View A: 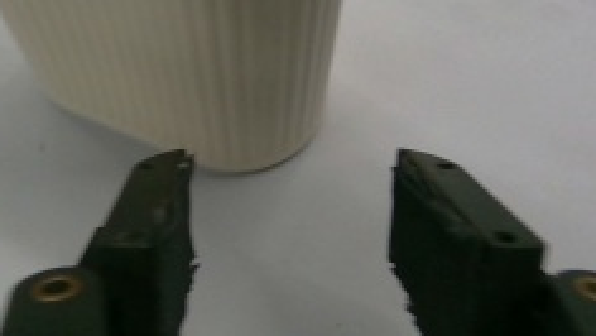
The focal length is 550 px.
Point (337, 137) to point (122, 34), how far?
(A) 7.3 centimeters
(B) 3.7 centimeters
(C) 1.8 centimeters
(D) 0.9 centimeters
(A) 7.3 centimeters
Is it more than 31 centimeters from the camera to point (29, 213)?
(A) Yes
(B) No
(B) No
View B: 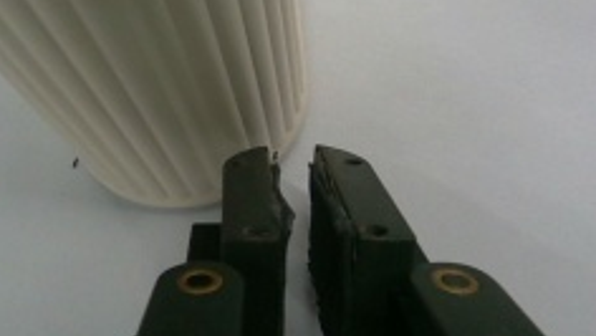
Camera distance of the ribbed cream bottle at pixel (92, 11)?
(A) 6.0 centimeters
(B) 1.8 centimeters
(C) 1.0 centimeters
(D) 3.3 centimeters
(A) 6.0 centimeters
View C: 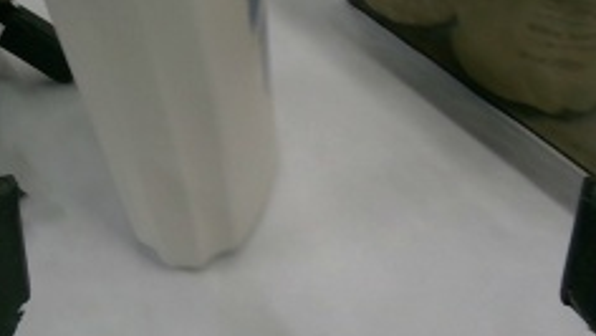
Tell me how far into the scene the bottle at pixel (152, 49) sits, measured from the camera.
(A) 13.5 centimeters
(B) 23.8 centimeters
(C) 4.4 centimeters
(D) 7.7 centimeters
(A) 13.5 centimeters
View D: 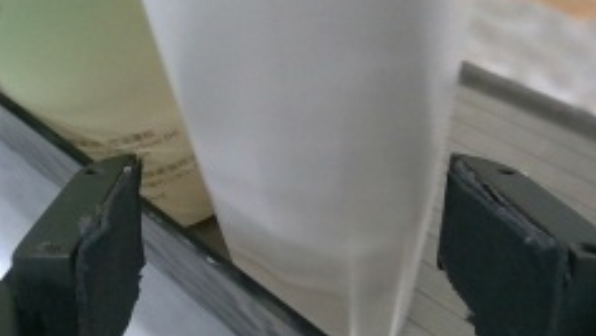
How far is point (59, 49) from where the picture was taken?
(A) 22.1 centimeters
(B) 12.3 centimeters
(B) 12.3 centimeters
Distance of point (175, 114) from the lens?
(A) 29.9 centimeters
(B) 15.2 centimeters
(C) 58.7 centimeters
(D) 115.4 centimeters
(B) 15.2 centimeters
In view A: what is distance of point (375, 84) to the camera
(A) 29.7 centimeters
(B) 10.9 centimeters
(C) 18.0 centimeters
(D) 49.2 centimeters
(C) 18.0 centimeters
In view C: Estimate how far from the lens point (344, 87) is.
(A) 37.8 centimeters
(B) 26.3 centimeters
(B) 26.3 centimeters
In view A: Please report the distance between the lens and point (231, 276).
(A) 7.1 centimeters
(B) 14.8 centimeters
(B) 14.8 centimeters
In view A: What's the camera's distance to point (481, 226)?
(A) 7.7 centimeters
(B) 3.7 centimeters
(A) 7.7 centimeters
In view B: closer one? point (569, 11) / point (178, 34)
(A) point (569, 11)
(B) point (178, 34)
(B) point (178, 34)
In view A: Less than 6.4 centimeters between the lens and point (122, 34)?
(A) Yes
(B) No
(B) No
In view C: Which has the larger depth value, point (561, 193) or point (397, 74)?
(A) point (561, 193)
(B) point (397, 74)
(B) point (397, 74)
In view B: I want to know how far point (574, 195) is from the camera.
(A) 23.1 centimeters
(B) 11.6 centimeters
(B) 11.6 centimeters
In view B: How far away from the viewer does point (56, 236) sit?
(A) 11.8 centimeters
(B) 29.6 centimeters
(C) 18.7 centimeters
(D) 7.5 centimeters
(A) 11.8 centimeters
